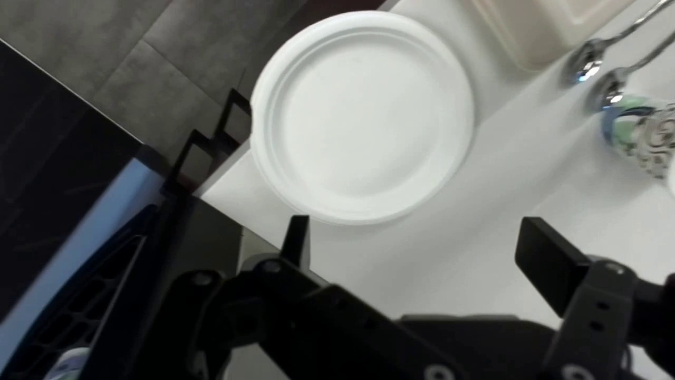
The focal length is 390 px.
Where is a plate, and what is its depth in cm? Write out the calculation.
Position in the image: (363, 119)
Endpoints: (269, 184), (451, 52)
Size in pixels = sqrt((451 - 269)^2 + (184 - 52)^2) = 225 px
True size ≈ 21.1 cm
Depth = focal length * true size / size in pixels = 390 * 21.1 / 225 = 36.6 cm
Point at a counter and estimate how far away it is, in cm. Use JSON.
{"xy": [516, 185], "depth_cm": 46.2}
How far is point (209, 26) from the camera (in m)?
1.081
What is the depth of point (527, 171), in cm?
45.4
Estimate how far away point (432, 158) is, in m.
0.415
